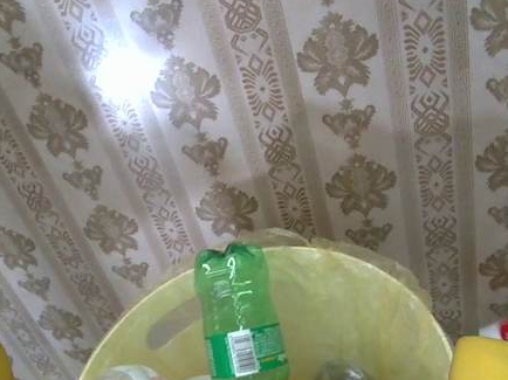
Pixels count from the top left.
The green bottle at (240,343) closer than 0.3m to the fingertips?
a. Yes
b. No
a. Yes
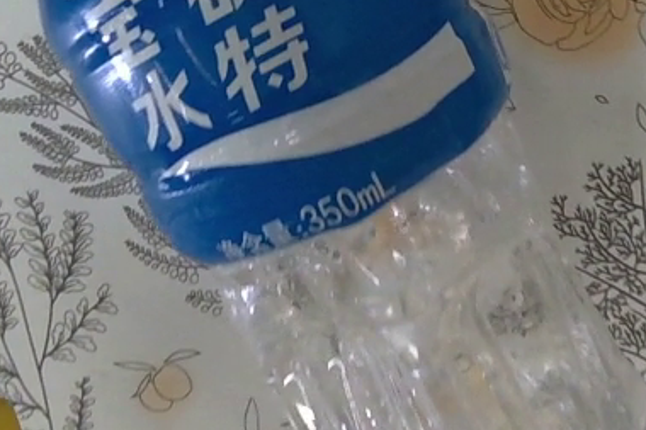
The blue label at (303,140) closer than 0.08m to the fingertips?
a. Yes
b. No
a. Yes
